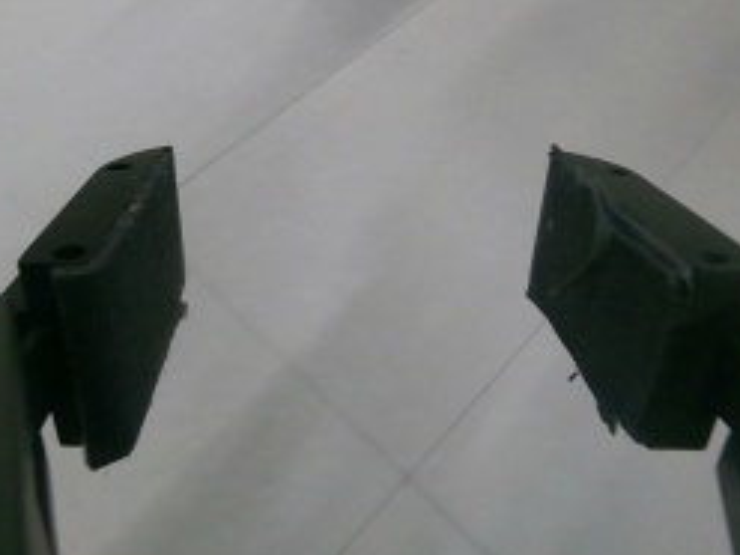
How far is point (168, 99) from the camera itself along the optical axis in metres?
0.176

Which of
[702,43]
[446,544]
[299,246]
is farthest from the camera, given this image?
[702,43]

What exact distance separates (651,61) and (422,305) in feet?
0.358

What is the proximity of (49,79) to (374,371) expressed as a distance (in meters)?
0.127

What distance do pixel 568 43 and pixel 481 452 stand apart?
12.8 centimetres

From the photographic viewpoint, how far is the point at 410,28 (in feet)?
0.645

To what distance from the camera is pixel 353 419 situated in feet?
0.448

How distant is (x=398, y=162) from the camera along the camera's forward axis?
0.558 ft

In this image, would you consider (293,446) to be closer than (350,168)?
Yes

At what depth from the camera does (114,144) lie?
16.7 cm

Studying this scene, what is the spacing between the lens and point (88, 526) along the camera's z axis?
4.79 inches

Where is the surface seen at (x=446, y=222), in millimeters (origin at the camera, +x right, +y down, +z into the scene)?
(18, -14, 162)

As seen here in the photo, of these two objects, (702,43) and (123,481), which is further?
(702,43)

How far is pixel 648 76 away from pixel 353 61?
8.5cm

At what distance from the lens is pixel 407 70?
0.615 ft

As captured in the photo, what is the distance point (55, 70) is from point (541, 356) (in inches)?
6.08

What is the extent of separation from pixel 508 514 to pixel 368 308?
5.1 cm

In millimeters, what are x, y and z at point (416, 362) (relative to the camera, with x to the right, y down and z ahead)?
(10, 19, 144)

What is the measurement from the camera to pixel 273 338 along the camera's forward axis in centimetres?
14.4

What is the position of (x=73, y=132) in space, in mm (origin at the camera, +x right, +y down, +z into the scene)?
(-81, -39, 168)

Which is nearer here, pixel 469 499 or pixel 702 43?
pixel 469 499

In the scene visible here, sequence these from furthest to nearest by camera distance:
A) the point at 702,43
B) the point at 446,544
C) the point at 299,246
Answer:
the point at 702,43 → the point at 299,246 → the point at 446,544

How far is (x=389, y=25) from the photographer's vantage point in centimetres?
19.7
